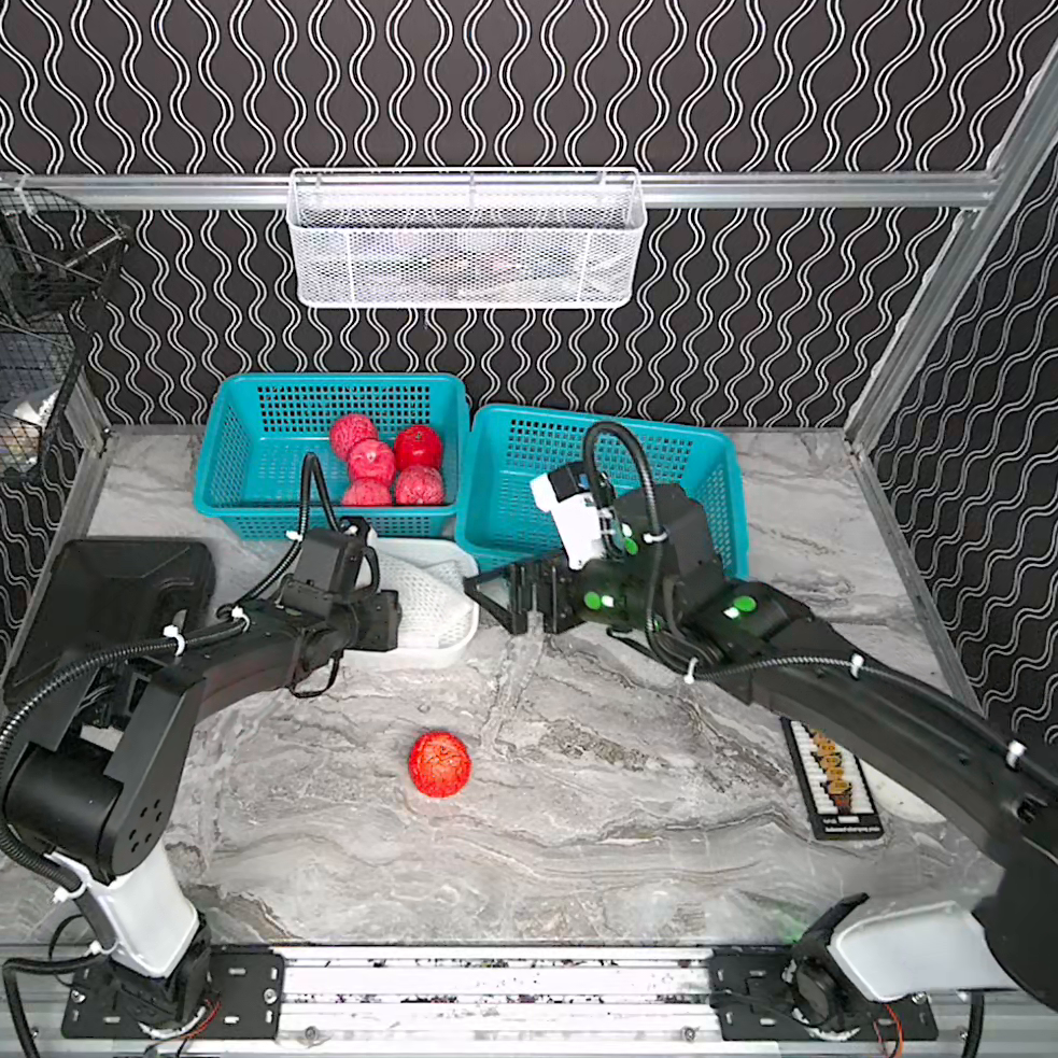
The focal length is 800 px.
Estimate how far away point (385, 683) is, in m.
0.969
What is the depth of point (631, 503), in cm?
64.0
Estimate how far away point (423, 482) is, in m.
1.071
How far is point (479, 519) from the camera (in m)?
1.086
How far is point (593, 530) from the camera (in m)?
0.707
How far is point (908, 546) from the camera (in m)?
1.156
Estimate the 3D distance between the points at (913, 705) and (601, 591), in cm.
24.8
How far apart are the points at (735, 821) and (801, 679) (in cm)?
39.7
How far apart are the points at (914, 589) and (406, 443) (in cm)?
73.2
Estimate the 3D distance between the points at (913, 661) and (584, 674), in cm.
40.5
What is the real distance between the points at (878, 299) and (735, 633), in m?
0.739
